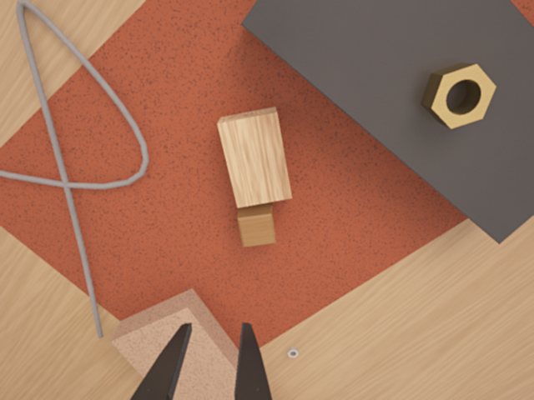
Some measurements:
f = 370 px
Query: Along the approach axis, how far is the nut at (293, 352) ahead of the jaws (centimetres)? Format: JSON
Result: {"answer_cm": 15}
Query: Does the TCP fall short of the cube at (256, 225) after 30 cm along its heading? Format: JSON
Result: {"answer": false}
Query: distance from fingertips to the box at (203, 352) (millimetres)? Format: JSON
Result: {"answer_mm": 181}
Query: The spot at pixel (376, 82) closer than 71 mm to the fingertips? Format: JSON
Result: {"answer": false}
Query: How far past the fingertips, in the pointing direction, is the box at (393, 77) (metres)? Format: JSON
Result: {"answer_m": 0.10}
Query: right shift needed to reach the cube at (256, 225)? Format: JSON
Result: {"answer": true}
